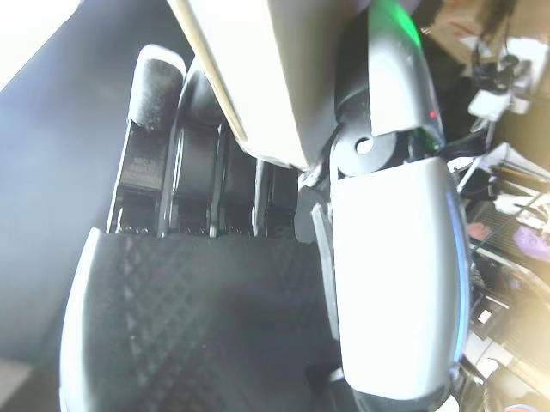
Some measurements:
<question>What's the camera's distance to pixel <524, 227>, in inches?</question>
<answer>Estimated at 42.6in.</answer>
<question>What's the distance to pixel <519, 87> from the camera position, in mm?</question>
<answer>Roughly 676mm.</answer>
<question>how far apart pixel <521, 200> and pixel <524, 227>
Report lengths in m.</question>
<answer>I'd say 0.156m.</answer>
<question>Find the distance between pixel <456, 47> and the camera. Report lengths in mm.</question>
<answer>Somewhere near 951mm.</answer>
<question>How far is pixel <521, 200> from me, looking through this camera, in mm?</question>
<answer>Somewhere near 995mm.</answer>
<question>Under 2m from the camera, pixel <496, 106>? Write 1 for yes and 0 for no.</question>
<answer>1</answer>
